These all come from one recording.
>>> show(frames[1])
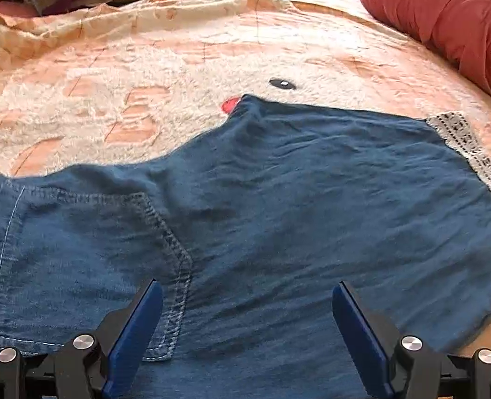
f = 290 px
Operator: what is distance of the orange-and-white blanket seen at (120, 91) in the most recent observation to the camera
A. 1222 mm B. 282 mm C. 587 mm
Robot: B
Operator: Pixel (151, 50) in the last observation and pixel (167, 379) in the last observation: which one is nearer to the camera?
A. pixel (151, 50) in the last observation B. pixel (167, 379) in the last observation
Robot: B
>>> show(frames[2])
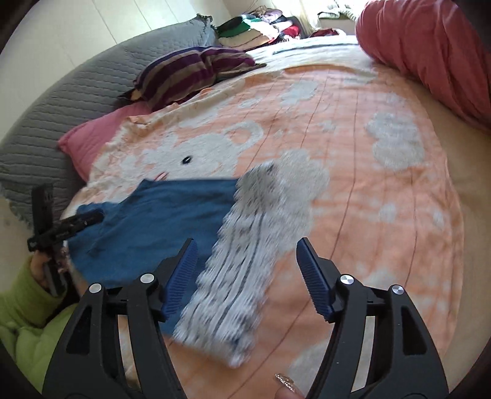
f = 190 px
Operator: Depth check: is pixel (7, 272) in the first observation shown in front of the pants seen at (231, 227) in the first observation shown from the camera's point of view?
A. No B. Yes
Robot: B
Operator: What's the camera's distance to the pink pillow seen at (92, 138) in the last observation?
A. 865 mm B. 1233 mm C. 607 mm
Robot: C
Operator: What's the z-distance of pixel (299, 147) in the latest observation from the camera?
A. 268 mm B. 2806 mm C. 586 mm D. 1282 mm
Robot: A
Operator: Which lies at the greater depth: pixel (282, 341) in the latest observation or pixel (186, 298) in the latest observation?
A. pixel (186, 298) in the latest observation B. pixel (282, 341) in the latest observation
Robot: A
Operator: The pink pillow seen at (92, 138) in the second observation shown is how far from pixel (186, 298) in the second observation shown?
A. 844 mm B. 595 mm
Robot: A
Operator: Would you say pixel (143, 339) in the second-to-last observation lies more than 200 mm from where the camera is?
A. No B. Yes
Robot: A
